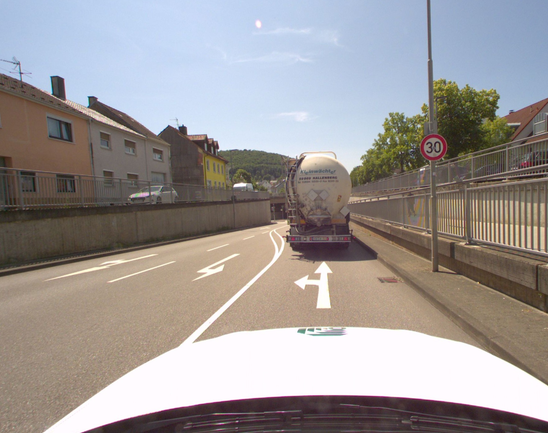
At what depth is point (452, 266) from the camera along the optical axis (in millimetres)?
6241

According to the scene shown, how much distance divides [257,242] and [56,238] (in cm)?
847

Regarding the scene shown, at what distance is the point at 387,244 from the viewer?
39.3 feet

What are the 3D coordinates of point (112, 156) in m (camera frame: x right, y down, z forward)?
(-12.97, -4.87, 26.89)

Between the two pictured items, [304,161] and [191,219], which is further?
[191,219]

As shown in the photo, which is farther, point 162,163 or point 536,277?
point 162,163

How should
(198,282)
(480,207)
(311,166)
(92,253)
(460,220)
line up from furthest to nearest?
(92,253) → (311,166) → (198,282) → (460,220) → (480,207)

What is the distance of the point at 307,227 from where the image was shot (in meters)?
11.2

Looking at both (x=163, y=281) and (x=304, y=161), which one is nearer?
(x=163, y=281)

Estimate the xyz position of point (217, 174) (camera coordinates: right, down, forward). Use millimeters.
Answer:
(-9350, -7259, 54335)

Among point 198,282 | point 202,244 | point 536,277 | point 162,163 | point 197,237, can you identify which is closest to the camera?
point 536,277

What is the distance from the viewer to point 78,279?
8.26 m

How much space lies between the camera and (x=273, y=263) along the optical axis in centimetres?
948

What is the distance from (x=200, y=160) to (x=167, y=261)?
126 feet

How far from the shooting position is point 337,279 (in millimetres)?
6843

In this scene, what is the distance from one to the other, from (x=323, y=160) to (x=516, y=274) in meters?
7.55

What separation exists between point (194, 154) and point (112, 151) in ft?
68.6

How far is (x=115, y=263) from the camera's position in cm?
1094

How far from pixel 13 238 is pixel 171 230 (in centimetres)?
979

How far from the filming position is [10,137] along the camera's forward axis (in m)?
18.6

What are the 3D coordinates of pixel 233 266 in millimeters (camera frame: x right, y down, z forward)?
(-1130, 1486, 9274)

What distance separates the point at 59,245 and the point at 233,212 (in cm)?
2151

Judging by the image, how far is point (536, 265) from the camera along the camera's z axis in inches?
137
